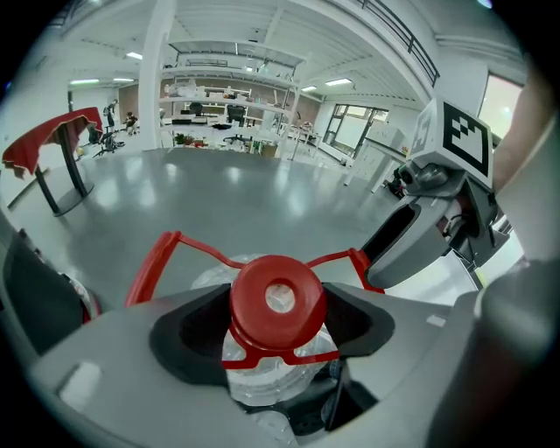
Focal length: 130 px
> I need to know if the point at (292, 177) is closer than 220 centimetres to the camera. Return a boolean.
true
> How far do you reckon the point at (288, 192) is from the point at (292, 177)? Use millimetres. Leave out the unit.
397
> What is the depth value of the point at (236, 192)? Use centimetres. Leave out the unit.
100.7
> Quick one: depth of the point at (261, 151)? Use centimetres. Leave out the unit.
212.3
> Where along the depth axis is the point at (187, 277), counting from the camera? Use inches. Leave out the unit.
18.2
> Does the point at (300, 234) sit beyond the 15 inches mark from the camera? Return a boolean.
true
